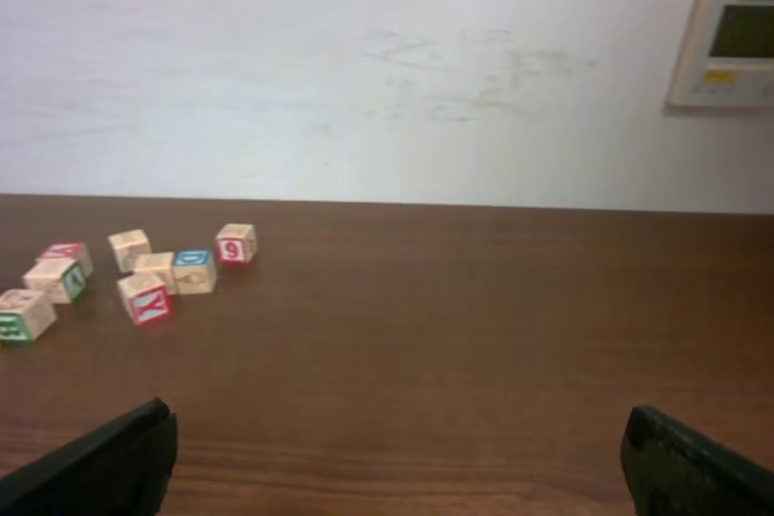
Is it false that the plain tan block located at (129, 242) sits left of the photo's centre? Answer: no
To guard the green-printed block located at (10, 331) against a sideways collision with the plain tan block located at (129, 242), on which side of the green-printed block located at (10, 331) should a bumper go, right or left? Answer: right
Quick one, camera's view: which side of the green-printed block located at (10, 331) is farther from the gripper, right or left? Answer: left
